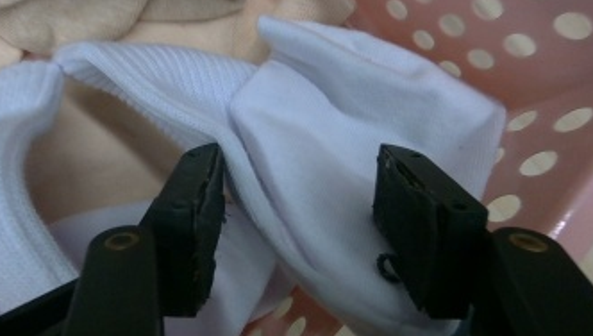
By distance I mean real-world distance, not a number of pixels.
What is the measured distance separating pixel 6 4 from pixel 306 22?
9.6cm

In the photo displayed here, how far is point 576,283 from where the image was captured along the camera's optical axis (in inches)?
2.37

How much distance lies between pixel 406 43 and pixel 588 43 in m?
0.059

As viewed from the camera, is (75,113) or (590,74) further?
(75,113)

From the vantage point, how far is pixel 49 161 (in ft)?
0.409

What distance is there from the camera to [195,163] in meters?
0.086

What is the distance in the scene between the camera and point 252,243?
0.120 metres

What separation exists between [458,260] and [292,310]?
71 millimetres

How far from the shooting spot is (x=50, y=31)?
0.406ft

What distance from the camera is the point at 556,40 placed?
10.8 centimetres

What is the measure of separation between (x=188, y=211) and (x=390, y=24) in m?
0.114

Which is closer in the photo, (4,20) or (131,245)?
(131,245)

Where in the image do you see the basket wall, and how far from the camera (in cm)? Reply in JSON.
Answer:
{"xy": [515, 34], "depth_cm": 11.5}

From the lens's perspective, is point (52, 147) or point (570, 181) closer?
point (570, 181)

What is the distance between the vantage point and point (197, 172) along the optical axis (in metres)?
0.082

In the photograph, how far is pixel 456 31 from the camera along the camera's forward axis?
0.422 ft

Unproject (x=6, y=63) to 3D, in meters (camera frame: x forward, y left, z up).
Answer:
(0.124, 0.100, 0.036)

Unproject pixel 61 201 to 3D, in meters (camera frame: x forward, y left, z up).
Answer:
(0.117, 0.074, -0.010)

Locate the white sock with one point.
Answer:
(334, 115)
